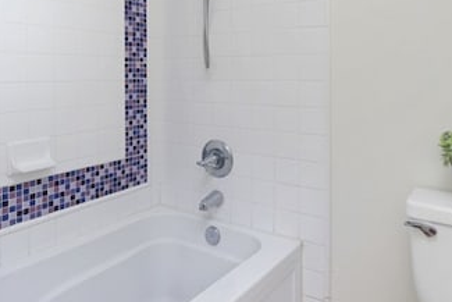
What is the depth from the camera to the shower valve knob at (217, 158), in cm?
211.9
